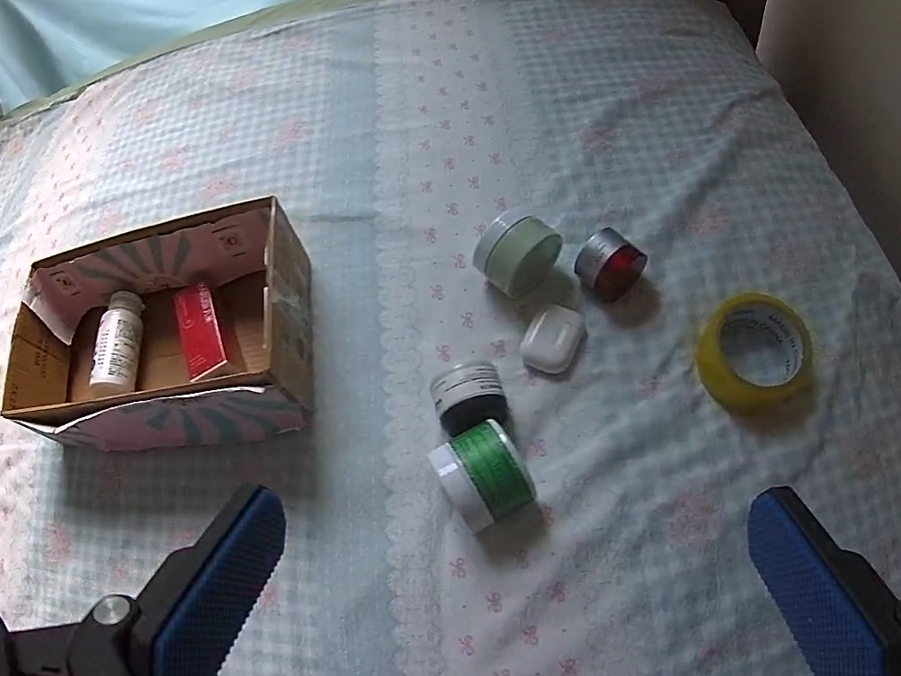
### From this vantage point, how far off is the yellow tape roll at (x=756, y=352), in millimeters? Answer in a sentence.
Along the camera's viewing axis, the yellow tape roll at (x=756, y=352) is 455 millimeters out.

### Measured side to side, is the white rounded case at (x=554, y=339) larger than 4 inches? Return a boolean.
false

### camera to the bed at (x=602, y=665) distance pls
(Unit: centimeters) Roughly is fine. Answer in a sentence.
The range from the camera to the bed at (x=602, y=665) is 35 centimeters.

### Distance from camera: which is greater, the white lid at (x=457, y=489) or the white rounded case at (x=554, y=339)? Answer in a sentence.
Of the two, the white lid at (x=457, y=489) and the white rounded case at (x=554, y=339), the farther is the white rounded case.

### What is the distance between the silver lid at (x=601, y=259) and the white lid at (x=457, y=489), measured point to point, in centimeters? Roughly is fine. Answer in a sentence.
As the crow flies, the silver lid at (x=601, y=259) to the white lid at (x=457, y=489) is 22 centimeters.

